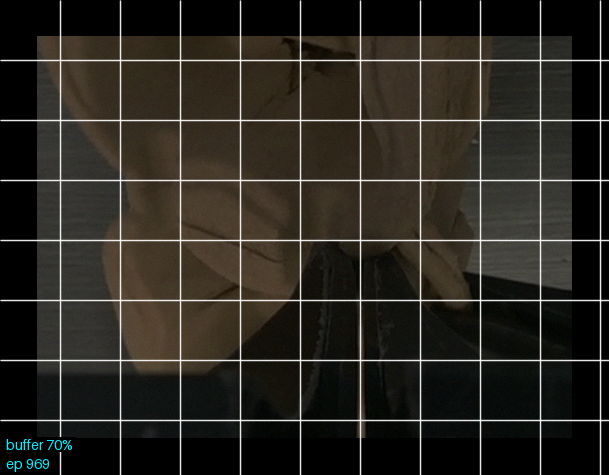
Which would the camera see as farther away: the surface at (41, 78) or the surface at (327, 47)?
The surface at (41, 78).
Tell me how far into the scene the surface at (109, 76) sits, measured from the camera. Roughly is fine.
16 centimetres.
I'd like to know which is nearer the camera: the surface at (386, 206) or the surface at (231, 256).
The surface at (386, 206).
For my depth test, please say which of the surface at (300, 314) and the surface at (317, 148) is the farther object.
The surface at (317, 148).
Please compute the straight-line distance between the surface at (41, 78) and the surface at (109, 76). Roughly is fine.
16 centimetres.
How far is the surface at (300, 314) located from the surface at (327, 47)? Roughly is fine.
8 centimetres.
